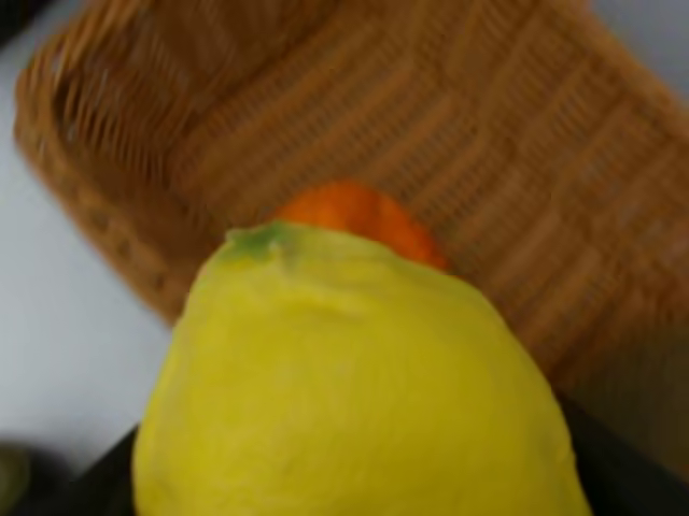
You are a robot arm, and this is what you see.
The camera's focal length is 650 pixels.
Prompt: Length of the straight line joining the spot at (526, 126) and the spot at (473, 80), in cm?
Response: I'd say 3.3 centimetres.

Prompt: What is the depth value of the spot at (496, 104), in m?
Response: About 0.303 metres from the camera.

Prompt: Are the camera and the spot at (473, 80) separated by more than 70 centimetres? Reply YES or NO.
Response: NO

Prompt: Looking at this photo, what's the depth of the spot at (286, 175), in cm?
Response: Estimated at 29.4 centimetres.

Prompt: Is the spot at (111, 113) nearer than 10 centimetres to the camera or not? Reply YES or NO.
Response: NO

